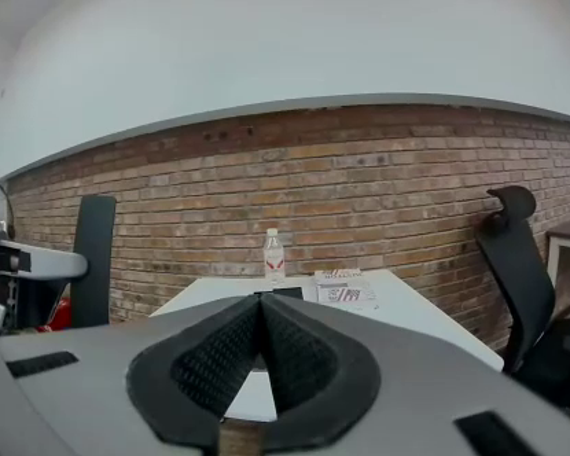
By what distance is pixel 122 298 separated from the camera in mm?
949

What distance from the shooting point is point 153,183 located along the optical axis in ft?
2.814

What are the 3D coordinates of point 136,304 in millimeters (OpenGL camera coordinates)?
(-775, -439, -944)

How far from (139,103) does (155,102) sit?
3.63 inches

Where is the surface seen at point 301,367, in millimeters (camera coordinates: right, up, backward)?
(8, -58, -81)

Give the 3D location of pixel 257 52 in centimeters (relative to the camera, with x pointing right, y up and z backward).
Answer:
(-9.1, 67.1, -62.5)

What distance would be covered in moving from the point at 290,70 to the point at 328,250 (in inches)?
28.33

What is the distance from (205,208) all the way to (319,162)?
52.4 centimetres

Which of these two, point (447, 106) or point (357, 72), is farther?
point (447, 106)

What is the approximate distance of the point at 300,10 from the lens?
590 mm

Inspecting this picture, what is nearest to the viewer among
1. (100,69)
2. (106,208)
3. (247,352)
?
(247,352)

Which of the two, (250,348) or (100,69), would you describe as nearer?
(250,348)

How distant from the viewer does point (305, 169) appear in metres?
0.822

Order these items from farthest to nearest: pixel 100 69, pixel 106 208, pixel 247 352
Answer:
pixel 100 69 > pixel 106 208 > pixel 247 352

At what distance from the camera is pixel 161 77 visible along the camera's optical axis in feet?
2.100

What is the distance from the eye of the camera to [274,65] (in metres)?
0.633

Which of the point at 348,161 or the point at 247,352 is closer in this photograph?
the point at 247,352

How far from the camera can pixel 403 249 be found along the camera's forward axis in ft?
2.770

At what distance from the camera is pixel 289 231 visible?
2.803 ft

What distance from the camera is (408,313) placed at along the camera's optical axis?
51.5 cm

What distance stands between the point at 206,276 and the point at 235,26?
110.7 cm

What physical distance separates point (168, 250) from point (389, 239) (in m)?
0.980

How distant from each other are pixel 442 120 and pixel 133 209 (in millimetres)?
1548
